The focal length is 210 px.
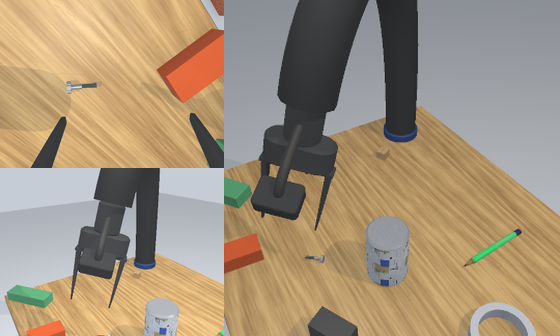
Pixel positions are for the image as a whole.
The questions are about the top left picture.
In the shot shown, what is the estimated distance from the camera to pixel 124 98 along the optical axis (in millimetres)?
270

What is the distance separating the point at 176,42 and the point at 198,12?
0.044 m

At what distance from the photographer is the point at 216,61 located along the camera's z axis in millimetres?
244

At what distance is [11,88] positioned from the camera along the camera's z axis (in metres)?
0.240

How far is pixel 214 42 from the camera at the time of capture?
23.5 cm

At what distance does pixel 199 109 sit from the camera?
0.297 meters

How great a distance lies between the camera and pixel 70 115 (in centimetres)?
26.4

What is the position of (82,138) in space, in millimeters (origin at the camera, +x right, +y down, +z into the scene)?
(-38, 70, 278)

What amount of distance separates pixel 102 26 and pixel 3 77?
0.123m

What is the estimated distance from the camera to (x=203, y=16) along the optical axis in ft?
0.831

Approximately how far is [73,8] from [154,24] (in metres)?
0.095

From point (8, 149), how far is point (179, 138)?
0.752ft

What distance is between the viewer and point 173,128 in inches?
11.78

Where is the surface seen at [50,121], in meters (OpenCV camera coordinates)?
(-0.076, 0.045, 0.261)
